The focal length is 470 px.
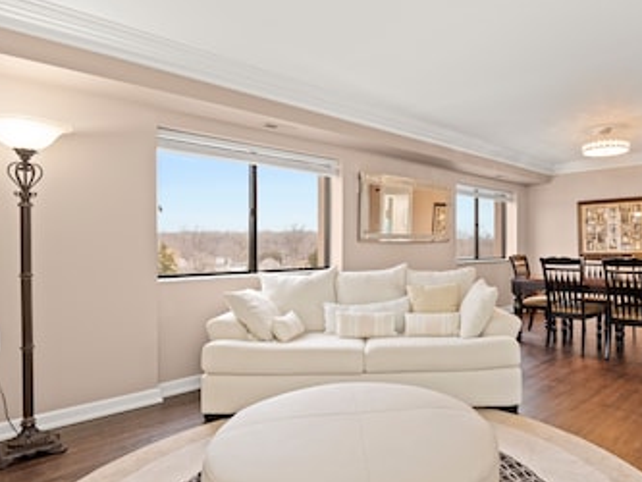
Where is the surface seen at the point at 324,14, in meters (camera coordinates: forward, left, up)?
(2.69, -0.05, 1.28)

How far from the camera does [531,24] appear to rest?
8.52 feet

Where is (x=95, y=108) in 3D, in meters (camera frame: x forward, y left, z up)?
(3.45, 1.45, 0.88)

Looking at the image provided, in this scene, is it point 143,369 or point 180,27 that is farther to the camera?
point 143,369

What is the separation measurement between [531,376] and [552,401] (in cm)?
61

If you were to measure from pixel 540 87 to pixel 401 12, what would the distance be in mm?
1677

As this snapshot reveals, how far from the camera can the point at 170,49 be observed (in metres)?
3.23

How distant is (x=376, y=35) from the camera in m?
2.92

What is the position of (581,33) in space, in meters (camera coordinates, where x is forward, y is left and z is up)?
(2.65, -1.61, 1.28)

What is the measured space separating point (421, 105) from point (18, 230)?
3166 millimetres

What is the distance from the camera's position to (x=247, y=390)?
308 cm

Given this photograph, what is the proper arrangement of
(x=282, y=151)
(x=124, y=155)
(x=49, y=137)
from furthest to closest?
1. (x=282, y=151)
2. (x=124, y=155)
3. (x=49, y=137)

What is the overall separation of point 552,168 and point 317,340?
17.8 feet

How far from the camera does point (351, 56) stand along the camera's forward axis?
129 inches

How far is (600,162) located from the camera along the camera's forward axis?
20.8 ft

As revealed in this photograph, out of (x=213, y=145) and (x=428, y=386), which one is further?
(x=213, y=145)

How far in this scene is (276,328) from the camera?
329 centimetres

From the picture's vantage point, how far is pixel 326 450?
1.63 meters

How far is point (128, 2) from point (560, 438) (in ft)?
11.1

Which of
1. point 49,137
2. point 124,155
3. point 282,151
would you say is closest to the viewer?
point 49,137

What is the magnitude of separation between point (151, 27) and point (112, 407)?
2.45 meters

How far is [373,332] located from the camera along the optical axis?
11.1 ft

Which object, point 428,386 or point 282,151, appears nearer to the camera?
point 428,386
